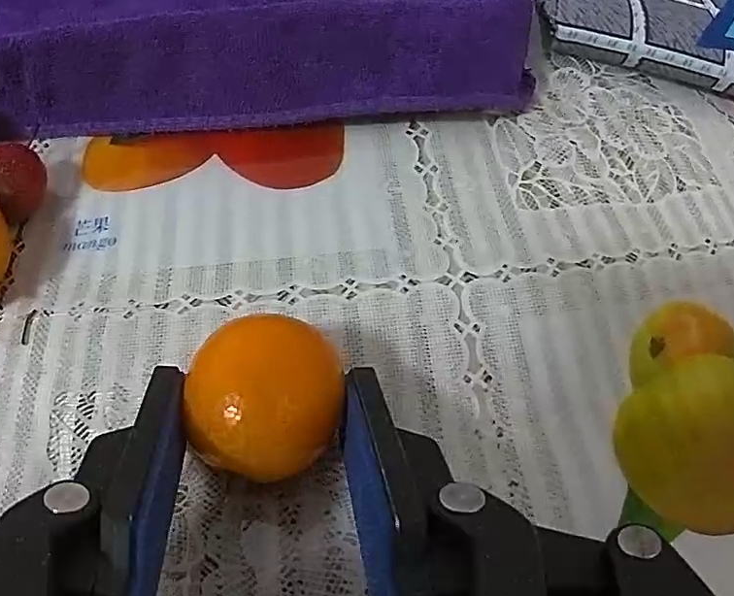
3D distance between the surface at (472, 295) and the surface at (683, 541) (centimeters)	8.0
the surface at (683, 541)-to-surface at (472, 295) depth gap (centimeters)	3.7
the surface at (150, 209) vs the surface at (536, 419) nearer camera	surface at (536, 419)
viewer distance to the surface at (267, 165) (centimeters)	17.0
